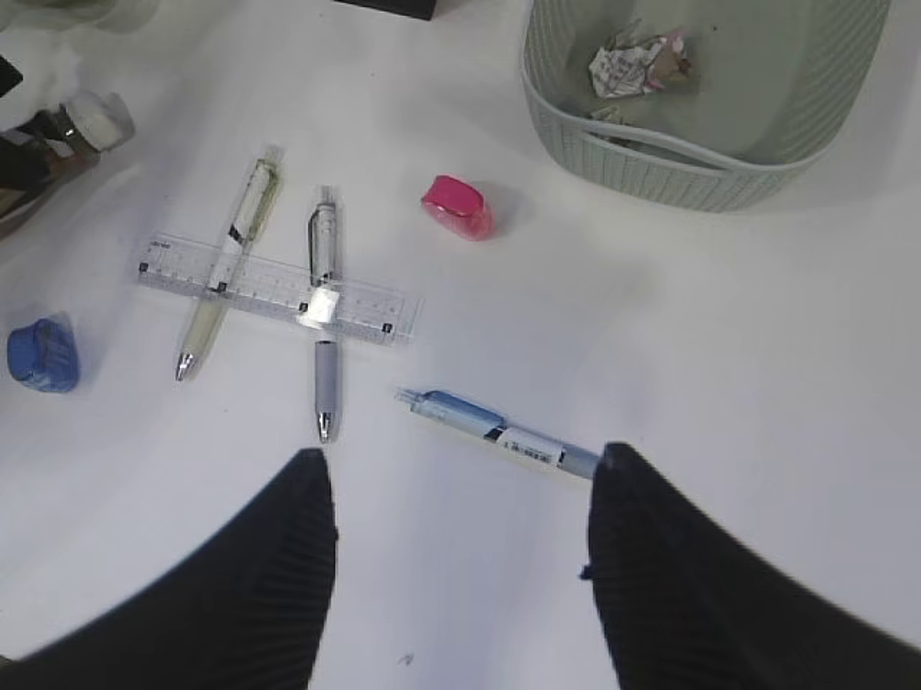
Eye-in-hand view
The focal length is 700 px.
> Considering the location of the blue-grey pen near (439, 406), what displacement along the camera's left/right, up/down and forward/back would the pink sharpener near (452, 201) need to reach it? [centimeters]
0.7 cm left, 10.9 cm down and 0.1 cm forward
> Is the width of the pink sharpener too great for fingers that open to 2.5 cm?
yes
